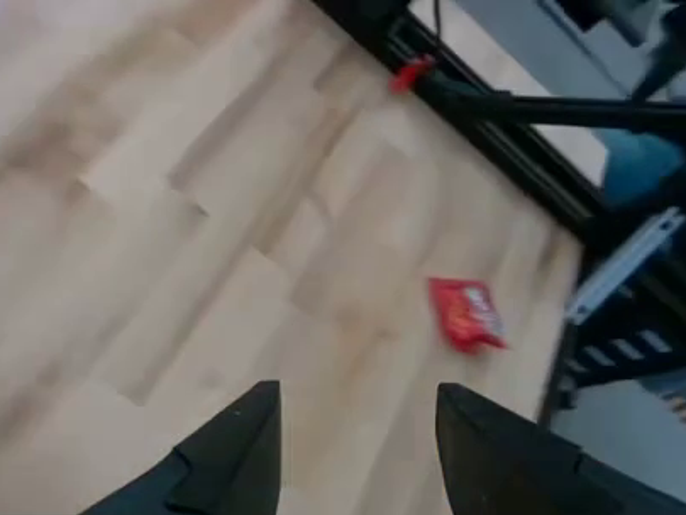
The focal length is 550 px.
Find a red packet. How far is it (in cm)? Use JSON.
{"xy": [470, 322], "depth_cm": 51.5}
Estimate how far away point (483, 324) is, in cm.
51.9
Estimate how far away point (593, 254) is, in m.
0.642
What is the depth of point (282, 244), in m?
0.461
